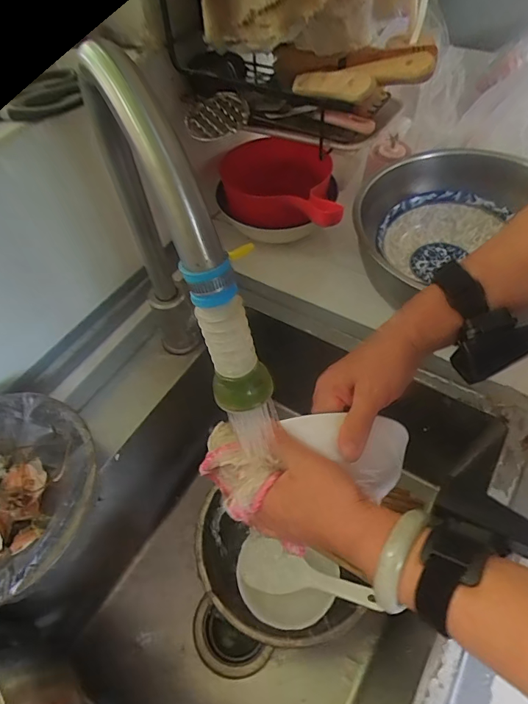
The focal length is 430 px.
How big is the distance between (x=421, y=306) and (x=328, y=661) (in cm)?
46.0

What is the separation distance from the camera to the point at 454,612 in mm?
250

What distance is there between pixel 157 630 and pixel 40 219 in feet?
1.836

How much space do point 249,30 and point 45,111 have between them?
21.8 centimetres

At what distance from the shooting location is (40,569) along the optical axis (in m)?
0.360

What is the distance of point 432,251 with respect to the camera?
0.601 metres

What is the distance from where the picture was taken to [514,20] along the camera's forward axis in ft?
3.456

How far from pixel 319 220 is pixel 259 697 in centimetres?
57.1

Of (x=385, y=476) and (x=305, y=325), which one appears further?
(x=305, y=325)

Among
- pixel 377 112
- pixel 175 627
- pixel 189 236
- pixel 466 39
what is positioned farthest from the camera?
pixel 466 39

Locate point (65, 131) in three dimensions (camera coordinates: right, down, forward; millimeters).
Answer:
(-205, -227, 442)

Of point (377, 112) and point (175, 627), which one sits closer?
point (377, 112)

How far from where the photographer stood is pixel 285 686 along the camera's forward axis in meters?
0.520

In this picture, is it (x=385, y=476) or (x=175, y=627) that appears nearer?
(x=385, y=476)

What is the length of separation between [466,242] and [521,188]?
0.489ft

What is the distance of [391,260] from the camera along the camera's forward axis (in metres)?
0.587

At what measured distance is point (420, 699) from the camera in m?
0.337

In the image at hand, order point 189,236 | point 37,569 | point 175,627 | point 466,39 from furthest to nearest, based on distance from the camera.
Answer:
point 466,39
point 175,627
point 37,569
point 189,236

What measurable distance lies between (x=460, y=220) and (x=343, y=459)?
1.407 ft

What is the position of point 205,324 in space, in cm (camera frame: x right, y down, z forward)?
(-3.3, -1.6, 24.5)

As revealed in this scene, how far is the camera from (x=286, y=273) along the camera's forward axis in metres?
0.633

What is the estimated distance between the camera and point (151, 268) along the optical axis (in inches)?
18.19

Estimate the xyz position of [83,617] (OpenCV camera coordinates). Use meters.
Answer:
(-0.237, 0.350, 0.563)
